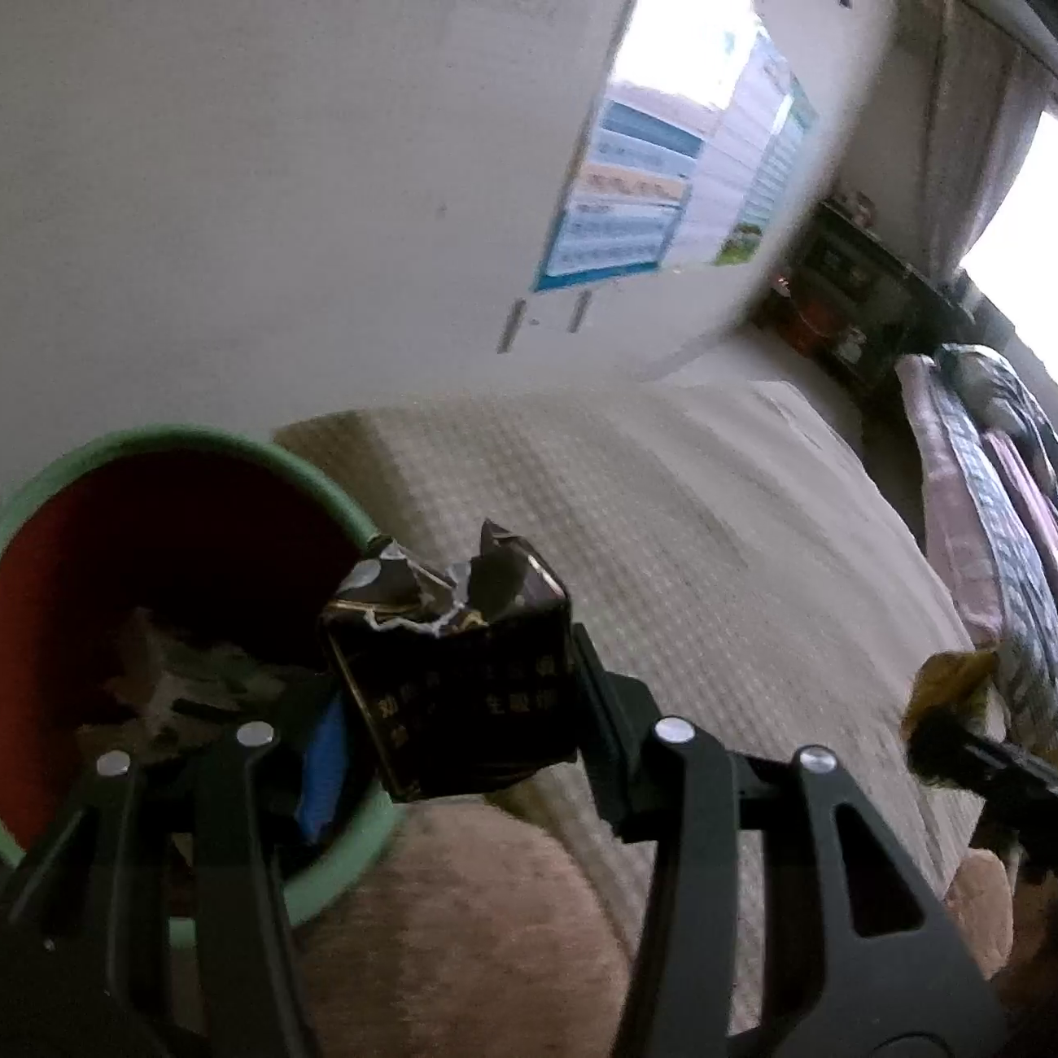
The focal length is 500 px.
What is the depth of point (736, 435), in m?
0.41
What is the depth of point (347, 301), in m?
0.41
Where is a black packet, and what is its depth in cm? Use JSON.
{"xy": [455, 662], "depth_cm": 9.1}
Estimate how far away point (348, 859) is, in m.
0.13
